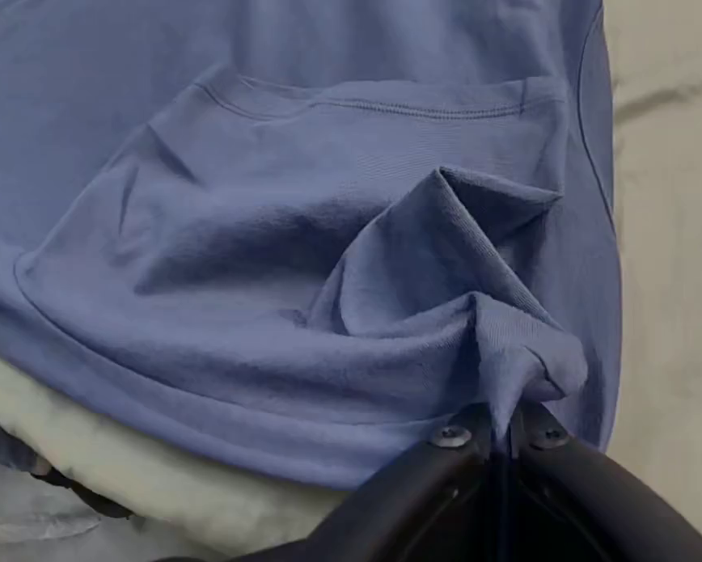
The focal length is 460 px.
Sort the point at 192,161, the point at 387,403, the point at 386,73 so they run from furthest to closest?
the point at 386,73, the point at 192,161, the point at 387,403

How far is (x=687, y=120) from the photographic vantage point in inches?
7.49

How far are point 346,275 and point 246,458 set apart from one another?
0.224 feet

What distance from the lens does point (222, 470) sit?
0.502 ft

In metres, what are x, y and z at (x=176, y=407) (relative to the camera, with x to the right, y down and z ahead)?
(-0.060, 0.043, 0.150)

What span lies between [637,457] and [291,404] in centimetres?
12.2

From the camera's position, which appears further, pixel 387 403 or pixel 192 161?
pixel 192 161

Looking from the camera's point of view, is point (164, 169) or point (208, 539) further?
point (164, 169)

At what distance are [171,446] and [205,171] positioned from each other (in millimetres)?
103

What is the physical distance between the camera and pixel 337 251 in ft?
0.527

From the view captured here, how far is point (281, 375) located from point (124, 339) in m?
0.058

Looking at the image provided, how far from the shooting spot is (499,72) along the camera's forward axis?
19.8 centimetres

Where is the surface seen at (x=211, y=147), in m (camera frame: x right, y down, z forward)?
(-0.061, -0.052, 0.187)

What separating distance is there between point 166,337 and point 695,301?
0.670ft

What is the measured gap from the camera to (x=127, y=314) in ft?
0.515

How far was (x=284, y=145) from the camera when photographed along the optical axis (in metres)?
0.183

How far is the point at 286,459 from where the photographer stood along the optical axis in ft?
0.462

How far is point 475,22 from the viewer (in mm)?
216

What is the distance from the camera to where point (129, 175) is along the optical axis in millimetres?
185

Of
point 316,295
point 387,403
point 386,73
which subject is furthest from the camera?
point 386,73

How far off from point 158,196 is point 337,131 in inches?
3.07

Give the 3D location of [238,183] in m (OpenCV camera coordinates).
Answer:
(-0.045, -0.036, 0.176)

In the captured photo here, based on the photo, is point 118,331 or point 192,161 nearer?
point 118,331
